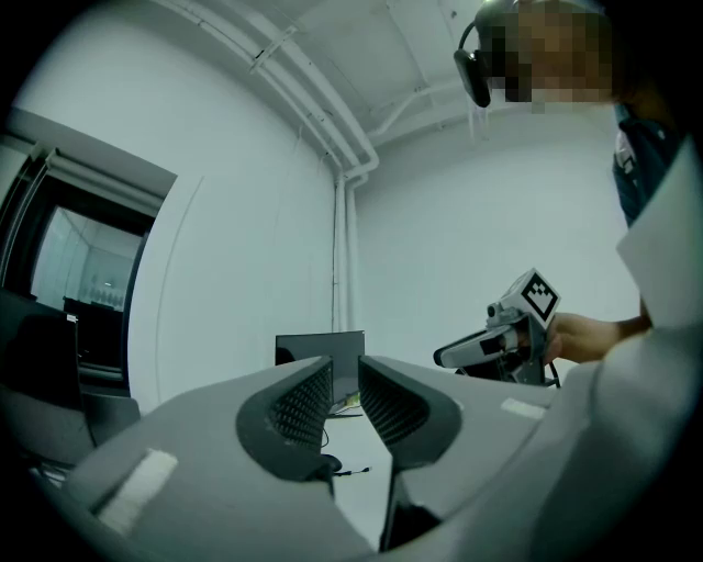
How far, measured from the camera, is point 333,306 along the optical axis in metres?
1.205

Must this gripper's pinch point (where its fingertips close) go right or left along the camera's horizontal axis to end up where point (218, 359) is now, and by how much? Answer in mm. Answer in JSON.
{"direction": "left", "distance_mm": 508}

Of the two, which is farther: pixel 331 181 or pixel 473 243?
pixel 331 181

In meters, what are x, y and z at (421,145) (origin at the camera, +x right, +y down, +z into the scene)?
(0.863, -1.596, 1.575)

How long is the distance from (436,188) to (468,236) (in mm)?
583

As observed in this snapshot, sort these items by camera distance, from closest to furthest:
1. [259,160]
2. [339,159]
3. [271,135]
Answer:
[259,160] < [271,135] < [339,159]

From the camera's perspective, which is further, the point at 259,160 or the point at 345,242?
the point at 345,242

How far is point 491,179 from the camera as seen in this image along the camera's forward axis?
115.3 cm

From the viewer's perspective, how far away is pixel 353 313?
1.297 m

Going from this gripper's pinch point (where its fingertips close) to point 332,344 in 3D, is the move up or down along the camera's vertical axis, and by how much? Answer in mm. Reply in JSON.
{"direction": "down", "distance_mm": 258}

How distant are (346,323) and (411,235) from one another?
3.014ft

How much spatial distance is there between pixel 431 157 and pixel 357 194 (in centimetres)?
93.9

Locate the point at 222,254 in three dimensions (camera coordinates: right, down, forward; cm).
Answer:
(-53.3, -10.3, 59.5)

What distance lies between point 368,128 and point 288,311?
7.418 feet

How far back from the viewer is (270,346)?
2.357 ft

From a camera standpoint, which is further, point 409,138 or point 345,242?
point 409,138

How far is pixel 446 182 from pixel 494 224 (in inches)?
23.95

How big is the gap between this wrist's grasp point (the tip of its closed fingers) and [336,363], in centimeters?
73.4

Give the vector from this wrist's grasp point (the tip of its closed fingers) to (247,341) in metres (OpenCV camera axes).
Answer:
(-0.446, 0.222, 0.516)

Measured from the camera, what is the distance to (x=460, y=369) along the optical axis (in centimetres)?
16.9

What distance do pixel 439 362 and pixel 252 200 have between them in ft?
3.247

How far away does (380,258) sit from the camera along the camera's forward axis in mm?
1430

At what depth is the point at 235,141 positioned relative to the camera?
2.158 ft

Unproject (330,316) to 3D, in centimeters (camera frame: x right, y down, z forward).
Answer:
(-13.6, 27.3, 115.7)

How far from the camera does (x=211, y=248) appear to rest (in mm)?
556

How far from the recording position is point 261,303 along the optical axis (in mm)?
728

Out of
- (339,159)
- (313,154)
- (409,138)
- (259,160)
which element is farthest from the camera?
(409,138)
